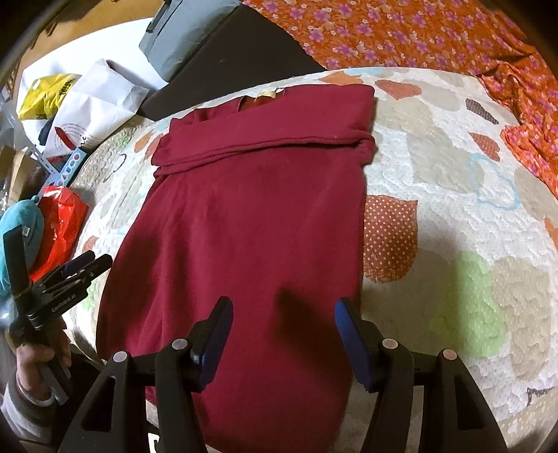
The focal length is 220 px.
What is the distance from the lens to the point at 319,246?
0.18 meters

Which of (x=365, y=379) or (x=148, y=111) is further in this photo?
(x=148, y=111)

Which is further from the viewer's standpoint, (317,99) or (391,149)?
(317,99)

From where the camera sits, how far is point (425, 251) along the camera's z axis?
15.6cm

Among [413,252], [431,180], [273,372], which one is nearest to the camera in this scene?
[273,372]

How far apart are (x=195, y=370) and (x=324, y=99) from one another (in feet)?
1.08

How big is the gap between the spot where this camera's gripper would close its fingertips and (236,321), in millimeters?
59

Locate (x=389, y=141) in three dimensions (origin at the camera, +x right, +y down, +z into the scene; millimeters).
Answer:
(139, -134, 226)

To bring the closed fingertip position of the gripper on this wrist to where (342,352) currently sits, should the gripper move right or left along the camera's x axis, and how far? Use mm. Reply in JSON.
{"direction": "right", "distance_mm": 42}

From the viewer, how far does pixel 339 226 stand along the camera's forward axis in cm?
18.2

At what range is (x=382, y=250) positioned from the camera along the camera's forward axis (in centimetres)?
17.0

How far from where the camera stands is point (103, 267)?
0.19 m

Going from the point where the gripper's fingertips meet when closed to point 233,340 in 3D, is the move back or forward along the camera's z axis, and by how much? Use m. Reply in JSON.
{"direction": "forward", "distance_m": 0.031}

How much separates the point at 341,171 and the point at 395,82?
0.961ft

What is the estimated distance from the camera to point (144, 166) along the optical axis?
412 millimetres

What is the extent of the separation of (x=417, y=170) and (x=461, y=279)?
132 millimetres

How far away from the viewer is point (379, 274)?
161 mm

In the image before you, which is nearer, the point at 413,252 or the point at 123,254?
the point at 413,252

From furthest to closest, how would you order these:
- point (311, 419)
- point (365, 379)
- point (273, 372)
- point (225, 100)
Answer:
point (225, 100) > point (273, 372) > point (311, 419) > point (365, 379)

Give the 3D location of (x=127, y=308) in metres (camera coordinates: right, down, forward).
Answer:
(-0.196, 0.080, 0.216)

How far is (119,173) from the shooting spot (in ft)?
1.49

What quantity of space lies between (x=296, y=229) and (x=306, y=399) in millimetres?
143

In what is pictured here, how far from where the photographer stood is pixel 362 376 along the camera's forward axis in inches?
2.62

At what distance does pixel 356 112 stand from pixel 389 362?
0.875 ft

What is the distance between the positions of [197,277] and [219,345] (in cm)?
12.4

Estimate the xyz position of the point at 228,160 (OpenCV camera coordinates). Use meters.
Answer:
(-0.074, -0.122, 0.280)

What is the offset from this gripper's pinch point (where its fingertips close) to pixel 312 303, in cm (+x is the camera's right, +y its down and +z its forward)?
(2.3, 0.6, 2.8)
